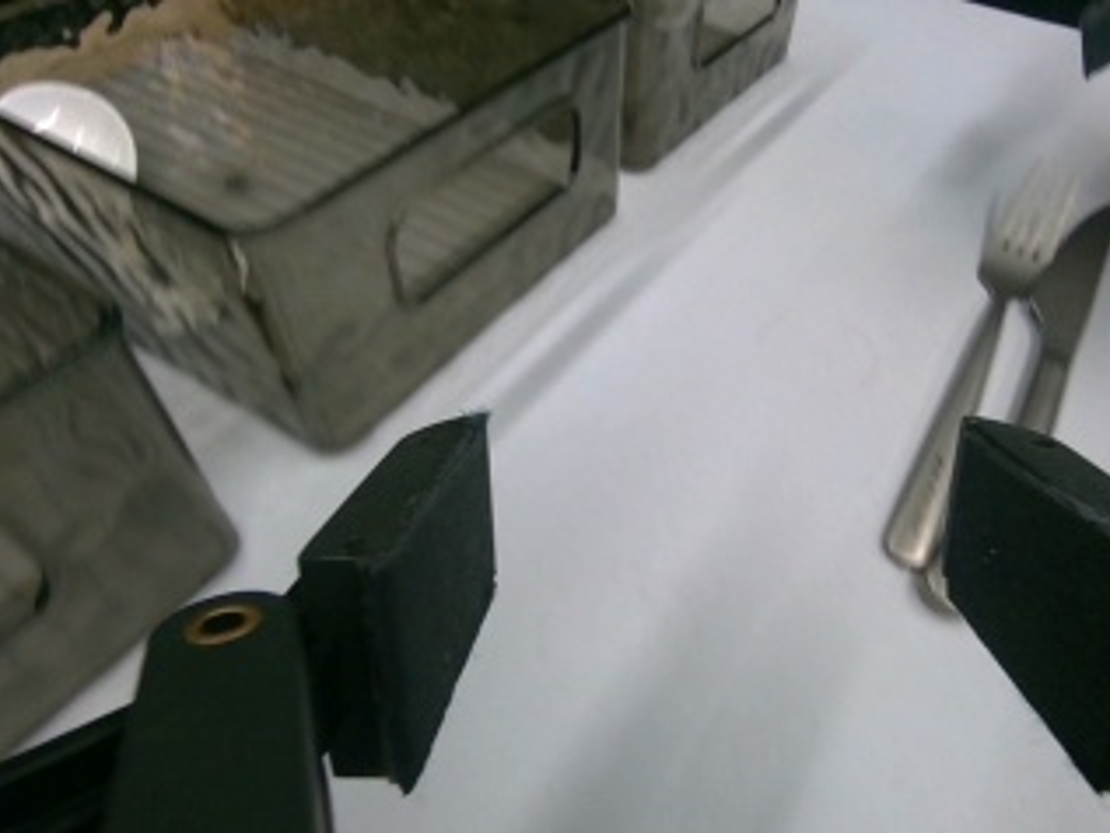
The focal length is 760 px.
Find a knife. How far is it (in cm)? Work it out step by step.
Position in the image: (1066, 292)
Opposite edges: (1032, 303), (1088, 321)
Size in pixels = √((1088 − 1032)² + (321 − 303)²) = 59 px
Actual size ≈ 2.1 cm
Distance from the camera = focal length × actual size ÷ size in pixels = 760 × 2.1 ÷ 59 = 27.1 cm
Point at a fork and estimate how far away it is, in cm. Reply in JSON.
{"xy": [1027, 222], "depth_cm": 31.1}
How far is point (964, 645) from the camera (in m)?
0.19
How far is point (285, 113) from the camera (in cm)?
32.7
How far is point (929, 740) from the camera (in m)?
0.18
